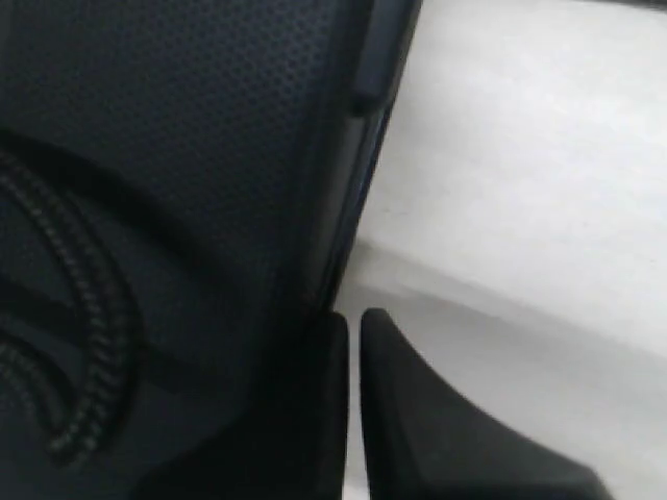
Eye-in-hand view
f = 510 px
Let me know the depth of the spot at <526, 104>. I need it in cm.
13.5

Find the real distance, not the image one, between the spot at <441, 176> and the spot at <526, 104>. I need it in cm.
2.8

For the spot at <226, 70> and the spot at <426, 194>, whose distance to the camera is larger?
spot at <426, 194>

